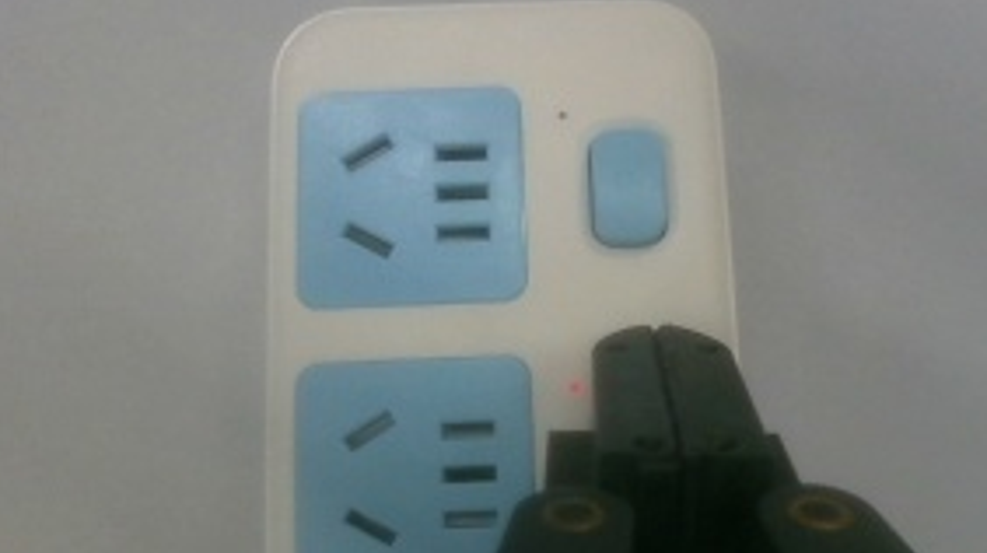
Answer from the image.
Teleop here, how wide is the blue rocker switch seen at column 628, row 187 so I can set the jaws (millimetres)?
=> 12 millimetres
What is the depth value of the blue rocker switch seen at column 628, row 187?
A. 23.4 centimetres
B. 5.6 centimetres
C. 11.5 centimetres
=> C
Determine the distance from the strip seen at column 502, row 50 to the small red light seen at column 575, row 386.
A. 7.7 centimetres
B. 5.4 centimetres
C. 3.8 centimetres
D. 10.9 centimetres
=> B
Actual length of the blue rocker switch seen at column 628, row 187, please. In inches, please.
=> 0.7 inches
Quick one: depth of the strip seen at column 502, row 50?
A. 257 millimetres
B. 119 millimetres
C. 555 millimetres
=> B
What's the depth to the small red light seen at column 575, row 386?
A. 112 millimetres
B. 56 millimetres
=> A
